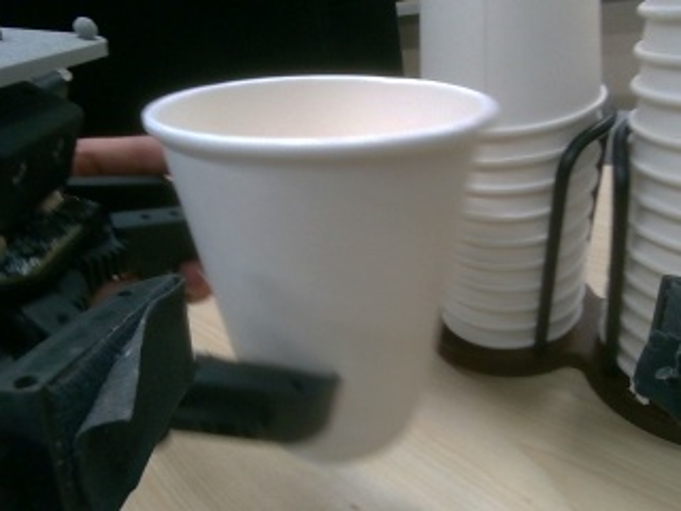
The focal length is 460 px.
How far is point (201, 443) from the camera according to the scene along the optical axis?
0.871 feet

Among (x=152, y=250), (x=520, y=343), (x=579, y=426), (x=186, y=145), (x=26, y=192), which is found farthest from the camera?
(x=520, y=343)

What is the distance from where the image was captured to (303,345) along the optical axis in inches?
4.75

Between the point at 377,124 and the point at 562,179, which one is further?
the point at 562,179

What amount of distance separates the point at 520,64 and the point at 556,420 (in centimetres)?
16.9

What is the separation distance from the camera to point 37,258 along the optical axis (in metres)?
0.14

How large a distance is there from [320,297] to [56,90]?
117 mm

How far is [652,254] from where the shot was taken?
17.9cm

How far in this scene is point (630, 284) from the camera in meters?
0.19

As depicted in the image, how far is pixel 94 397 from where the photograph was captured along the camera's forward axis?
0.06 metres

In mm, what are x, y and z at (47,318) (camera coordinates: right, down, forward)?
(-78, 17, 128)

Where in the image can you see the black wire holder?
(560,213)

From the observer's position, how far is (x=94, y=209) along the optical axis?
0.537 ft

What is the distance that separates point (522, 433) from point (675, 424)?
0.07 m

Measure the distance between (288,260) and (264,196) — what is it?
0.054 ft

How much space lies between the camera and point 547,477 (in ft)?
0.66

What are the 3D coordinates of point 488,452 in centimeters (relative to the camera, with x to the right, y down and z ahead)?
(7.2, 9.5, 21.9)

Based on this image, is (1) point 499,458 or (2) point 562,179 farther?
(1) point 499,458
